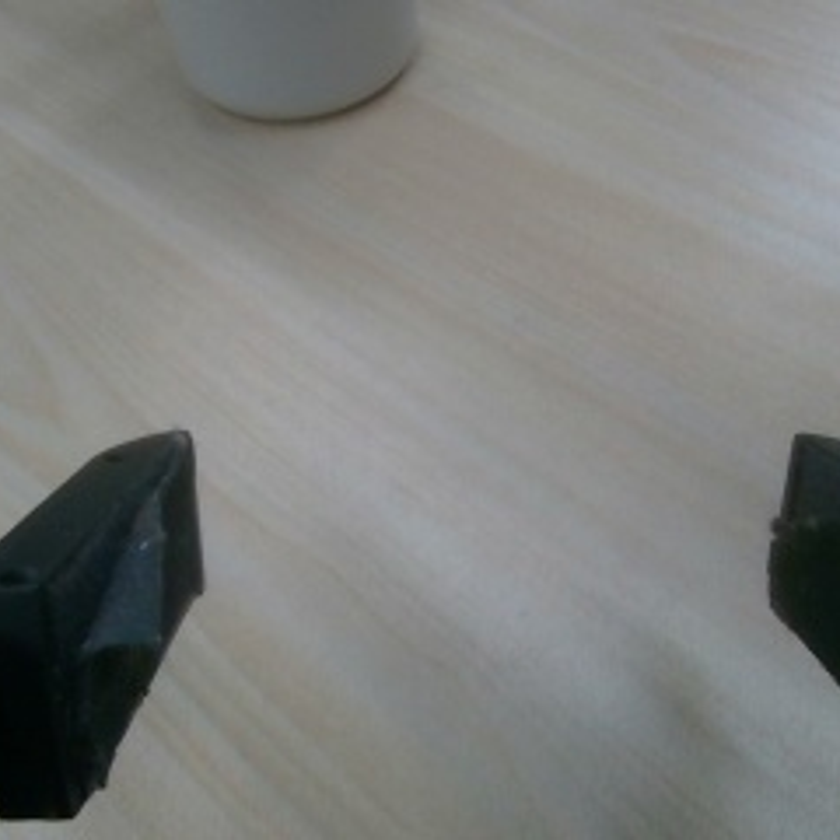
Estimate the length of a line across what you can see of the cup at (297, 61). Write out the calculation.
True size ≈ 6.4 cm
Edges: (180, 61), (411, 61)
Size in pixels = 411 - 180 = 231 px
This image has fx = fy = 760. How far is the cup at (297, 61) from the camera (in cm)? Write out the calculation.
Distance = focal length · true size / size in pixels = 760 · 6.4 / 231 = 21.1 cm
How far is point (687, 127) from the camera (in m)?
0.20
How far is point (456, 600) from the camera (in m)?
0.13
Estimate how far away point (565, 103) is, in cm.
20.4
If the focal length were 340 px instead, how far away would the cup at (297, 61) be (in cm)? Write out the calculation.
Distance = focal length · true size / size in pixels = 340 · 6.4 / 231 = 9.4 cm
